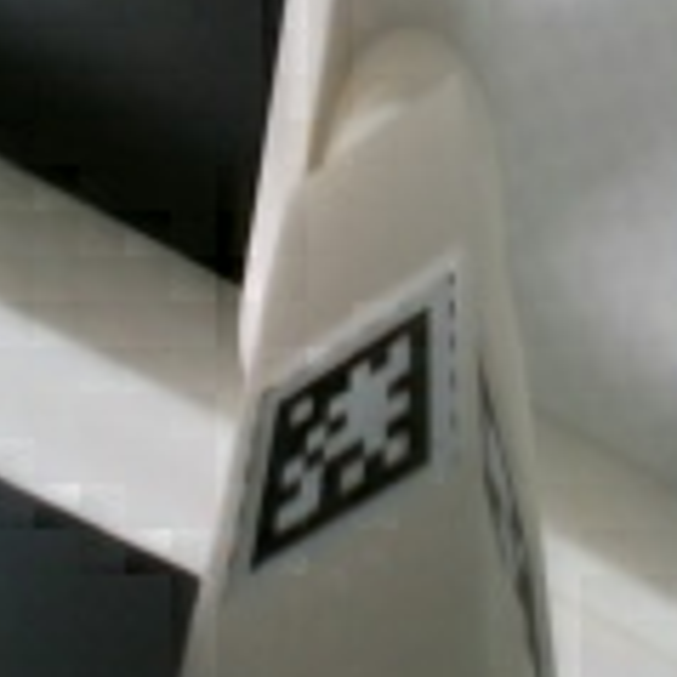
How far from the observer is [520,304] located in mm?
178

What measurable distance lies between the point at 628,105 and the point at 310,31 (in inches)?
2.51

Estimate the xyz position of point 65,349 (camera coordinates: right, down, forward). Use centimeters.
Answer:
(-4.9, 0.1, 16.5)

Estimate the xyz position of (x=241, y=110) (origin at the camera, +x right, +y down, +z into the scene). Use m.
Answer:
(-0.019, -0.025, 0.177)

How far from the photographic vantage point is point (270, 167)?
0.147m

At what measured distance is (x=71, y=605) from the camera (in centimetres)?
21.3

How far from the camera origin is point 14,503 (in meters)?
0.207

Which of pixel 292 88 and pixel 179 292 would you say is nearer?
pixel 292 88

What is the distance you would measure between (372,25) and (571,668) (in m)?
0.078

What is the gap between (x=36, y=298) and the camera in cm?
16.9

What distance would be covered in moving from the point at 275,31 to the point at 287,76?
0.103 feet

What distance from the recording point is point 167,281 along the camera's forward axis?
7.17 inches

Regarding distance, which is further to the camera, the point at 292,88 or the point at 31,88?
the point at 31,88

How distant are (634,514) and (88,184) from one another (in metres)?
0.115

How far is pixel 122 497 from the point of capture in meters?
0.171

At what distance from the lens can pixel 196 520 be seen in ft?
0.558

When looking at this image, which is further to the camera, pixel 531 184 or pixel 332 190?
pixel 531 184

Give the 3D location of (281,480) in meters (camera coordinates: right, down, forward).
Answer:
(-0.006, 0.009, 0.099)

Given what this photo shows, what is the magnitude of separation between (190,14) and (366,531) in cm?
10.2

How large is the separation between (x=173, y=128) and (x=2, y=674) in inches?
3.63

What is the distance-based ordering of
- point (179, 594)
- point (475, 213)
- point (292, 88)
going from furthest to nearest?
1. point (179, 594)
2. point (292, 88)
3. point (475, 213)

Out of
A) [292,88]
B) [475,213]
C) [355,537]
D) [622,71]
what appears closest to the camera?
[355,537]

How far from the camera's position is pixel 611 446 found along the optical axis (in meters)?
0.183
